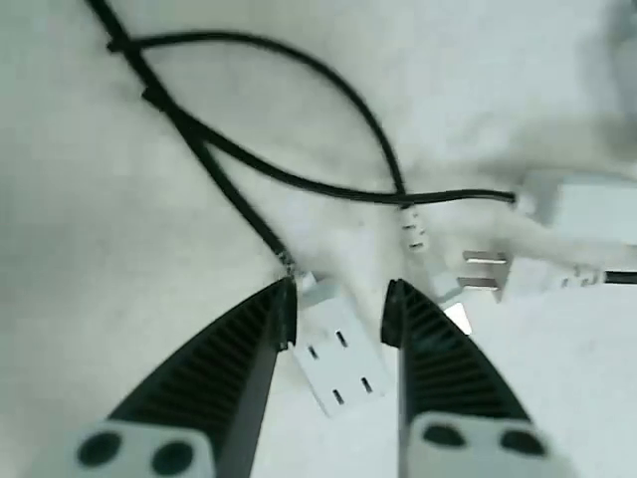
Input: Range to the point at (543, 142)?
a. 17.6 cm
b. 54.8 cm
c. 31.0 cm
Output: a. 17.6 cm
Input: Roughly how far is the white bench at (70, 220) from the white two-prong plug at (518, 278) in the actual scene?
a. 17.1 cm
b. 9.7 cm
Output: a. 17.1 cm
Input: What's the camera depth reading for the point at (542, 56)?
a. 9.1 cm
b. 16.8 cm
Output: b. 16.8 cm
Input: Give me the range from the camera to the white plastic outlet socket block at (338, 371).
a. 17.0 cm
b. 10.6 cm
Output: a. 17.0 cm
